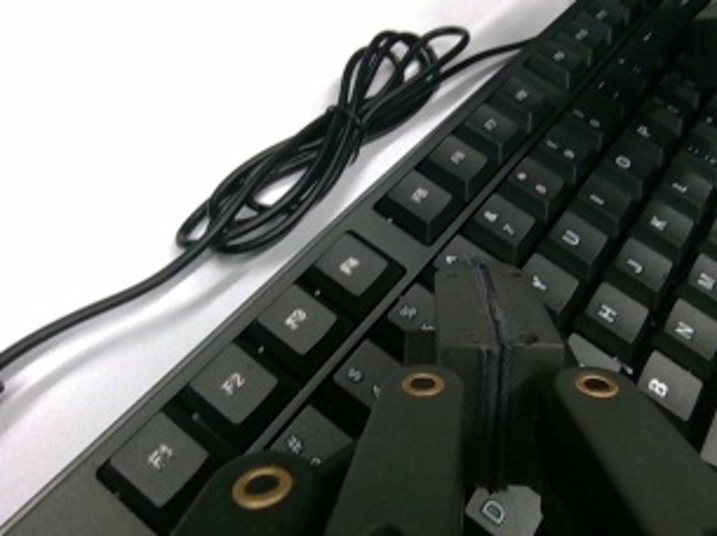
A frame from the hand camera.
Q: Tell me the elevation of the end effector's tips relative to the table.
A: 1.2 inches.
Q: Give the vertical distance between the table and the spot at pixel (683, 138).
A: 0.6 inches.
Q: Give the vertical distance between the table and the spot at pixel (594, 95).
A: 0.8 inches.
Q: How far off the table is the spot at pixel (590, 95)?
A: 0.8 inches.
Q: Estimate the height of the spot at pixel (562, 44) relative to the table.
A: 0.8 inches.
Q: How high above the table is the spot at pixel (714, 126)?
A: 0.7 inches.
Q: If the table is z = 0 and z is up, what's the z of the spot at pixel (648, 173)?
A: 0.8 inches.
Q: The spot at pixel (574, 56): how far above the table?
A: 0.9 inches.
